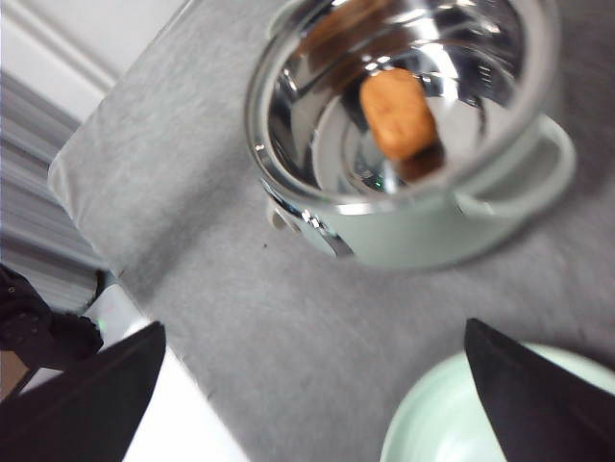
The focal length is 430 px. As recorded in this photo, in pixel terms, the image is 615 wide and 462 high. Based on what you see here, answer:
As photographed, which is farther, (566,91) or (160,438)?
(160,438)

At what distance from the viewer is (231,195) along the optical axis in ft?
1.730

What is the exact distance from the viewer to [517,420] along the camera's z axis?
97mm

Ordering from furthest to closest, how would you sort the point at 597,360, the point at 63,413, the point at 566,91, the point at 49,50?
the point at 49,50
the point at 566,91
the point at 597,360
the point at 63,413

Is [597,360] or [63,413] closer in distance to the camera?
[63,413]

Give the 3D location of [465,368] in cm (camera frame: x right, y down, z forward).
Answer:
(11.0, 10.1, 32.0)

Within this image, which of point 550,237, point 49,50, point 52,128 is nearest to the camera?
point 550,237

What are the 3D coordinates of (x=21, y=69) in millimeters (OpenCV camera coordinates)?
(-828, -449, 1222)

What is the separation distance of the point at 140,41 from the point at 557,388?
5.129 ft

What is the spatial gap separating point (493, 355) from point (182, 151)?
563mm

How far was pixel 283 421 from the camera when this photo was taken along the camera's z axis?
1.273ft

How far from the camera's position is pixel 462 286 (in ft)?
1.198

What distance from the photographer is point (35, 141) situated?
1324mm

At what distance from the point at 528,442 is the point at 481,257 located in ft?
0.956

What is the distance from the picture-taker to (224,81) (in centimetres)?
62.3

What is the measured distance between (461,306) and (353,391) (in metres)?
0.116

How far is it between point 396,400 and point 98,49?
1385 mm

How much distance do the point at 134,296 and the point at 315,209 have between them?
33.3cm

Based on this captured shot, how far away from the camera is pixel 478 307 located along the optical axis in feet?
1.161

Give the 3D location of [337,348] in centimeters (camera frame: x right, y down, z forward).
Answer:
(2.0, 10.7, 39.2)

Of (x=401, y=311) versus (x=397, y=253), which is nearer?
(x=397, y=253)

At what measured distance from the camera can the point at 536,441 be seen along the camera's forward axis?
9.0 cm

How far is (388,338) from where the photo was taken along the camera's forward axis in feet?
1.231
